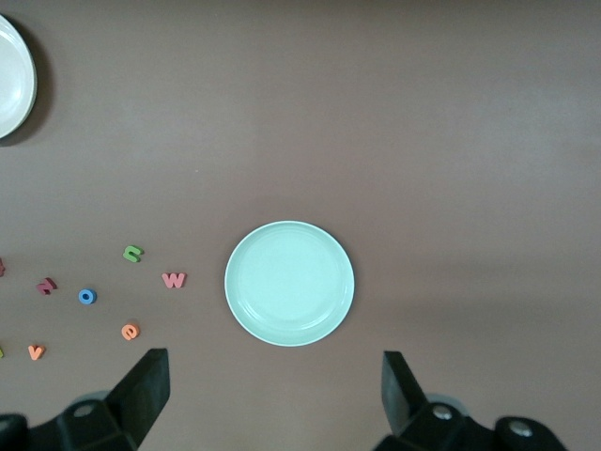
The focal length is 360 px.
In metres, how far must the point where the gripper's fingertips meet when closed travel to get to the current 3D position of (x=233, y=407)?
0.525

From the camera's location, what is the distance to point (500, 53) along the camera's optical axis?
1.694ft

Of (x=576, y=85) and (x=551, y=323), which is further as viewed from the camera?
(x=551, y=323)

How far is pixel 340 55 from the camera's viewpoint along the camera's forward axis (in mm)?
527

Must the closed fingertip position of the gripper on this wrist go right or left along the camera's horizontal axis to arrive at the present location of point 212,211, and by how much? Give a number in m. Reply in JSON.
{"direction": "left", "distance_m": 0.130}

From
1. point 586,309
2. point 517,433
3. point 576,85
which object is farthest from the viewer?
point 586,309

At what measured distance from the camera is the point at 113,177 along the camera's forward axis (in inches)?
22.42

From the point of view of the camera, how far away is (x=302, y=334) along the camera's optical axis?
1.886 feet

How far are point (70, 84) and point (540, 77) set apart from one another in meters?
0.699

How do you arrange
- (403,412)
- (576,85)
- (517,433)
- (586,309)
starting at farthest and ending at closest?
(586,309) > (576,85) > (403,412) > (517,433)

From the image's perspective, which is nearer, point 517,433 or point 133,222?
point 517,433

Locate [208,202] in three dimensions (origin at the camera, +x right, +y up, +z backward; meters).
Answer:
(-0.146, 0.038, -0.567)

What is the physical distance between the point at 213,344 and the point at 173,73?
0.431 metres

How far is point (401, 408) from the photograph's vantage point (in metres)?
0.119

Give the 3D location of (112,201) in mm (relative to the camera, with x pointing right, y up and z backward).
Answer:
(-303, 41, -575)

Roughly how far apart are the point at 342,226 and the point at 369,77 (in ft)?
0.734

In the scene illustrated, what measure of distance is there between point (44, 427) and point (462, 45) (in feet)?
1.980

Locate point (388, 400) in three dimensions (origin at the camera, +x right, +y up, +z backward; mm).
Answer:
(33, -66, -138)

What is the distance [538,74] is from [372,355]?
48.9cm

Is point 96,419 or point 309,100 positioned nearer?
point 96,419

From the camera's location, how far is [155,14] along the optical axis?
53.3 centimetres

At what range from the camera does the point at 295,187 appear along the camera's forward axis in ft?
1.826

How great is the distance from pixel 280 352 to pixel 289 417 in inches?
4.64

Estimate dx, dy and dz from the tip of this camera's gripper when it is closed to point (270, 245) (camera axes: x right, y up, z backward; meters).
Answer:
(-0.039, 0.031, -0.401)

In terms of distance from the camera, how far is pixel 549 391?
57.7 centimetres

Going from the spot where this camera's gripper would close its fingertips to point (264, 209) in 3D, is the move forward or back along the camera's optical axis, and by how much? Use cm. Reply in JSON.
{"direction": "forward", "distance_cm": 40.0}

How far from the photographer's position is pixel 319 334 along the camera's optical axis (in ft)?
1.857
